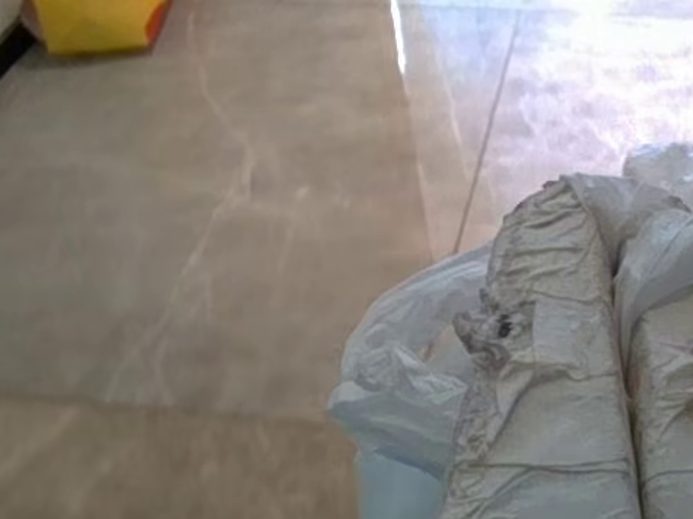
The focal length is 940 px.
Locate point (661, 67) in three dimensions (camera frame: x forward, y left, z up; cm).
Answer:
(135.0, -46.6, 28.6)

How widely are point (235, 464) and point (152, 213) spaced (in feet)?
1.397

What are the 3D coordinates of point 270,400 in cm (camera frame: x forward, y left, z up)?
(102.0, 7.4, -14.7)

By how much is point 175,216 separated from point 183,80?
317 mm

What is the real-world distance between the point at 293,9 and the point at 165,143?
375 mm

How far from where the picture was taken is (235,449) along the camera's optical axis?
38.70 inches

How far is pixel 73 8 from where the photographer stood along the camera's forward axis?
1498mm

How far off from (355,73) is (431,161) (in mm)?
252

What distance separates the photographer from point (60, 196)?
4.365 feet

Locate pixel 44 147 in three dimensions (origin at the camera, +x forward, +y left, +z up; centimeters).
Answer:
(141.5, 40.9, 15.5)

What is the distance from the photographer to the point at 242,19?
63.25 inches

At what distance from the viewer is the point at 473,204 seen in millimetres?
1195

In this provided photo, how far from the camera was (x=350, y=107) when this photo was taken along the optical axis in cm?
138.4

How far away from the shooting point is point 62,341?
3.716 feet

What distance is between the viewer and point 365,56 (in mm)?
1477

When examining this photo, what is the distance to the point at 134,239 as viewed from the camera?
1242 millimetres

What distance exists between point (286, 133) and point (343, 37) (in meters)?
0.253
